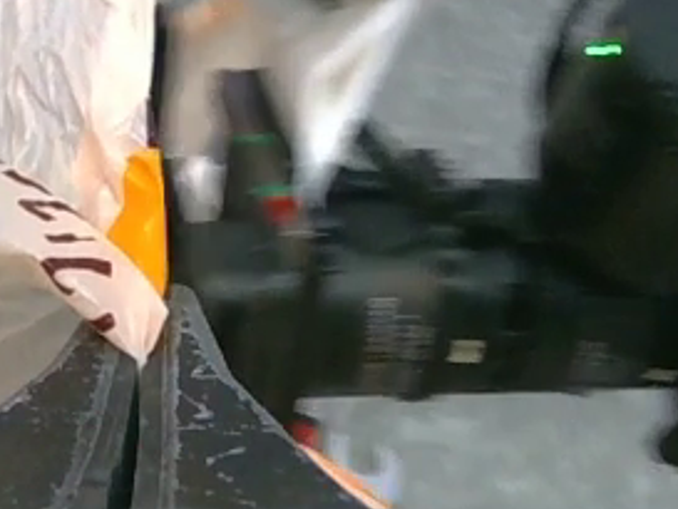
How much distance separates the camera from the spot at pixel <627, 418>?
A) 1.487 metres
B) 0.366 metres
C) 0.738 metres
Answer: C)
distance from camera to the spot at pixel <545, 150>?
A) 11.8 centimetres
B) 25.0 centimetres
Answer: B)
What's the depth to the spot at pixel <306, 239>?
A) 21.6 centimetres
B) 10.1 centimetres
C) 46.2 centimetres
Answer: A)
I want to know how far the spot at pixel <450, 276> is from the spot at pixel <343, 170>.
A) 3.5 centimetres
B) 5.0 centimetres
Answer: A)
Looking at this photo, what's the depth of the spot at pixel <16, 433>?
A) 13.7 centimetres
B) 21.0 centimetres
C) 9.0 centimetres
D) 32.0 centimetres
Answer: C)
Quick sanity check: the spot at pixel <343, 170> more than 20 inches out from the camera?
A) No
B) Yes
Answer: A)
